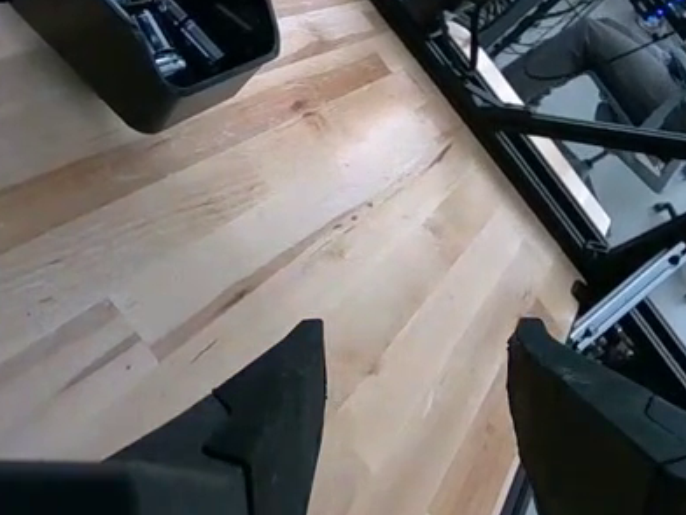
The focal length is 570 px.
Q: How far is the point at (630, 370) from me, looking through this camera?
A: 654 mm.
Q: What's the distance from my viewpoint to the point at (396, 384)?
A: 390 mm.
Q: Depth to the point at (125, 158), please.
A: 338 mm.
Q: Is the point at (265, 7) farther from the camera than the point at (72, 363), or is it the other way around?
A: The point at (265, 7).
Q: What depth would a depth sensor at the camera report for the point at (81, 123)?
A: 331 mm.
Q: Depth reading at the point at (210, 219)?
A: 357 mm.
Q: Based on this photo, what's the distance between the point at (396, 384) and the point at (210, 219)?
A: 166 mm.
